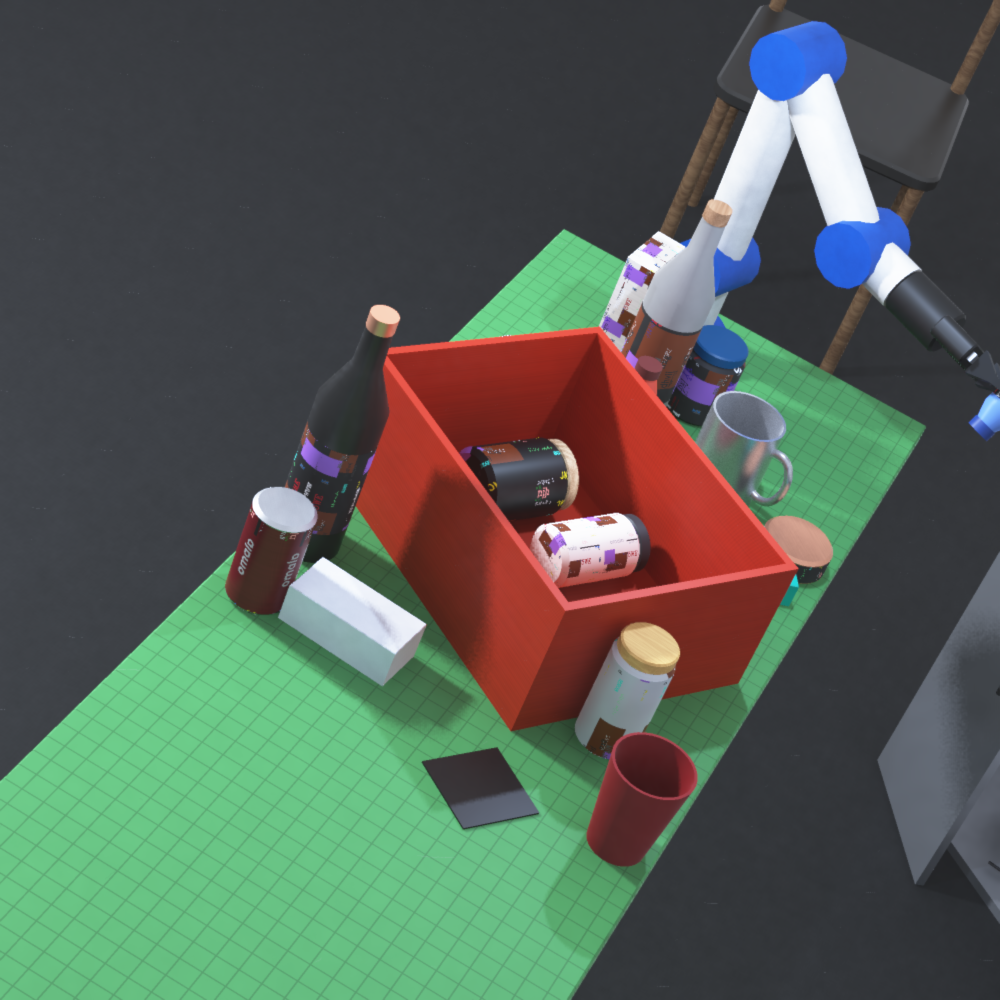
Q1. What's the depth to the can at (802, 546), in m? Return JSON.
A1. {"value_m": 2.86}

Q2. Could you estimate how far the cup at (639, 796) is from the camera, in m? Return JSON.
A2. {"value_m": 2.35}

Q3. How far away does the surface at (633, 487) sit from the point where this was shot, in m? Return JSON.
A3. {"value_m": 2.79}

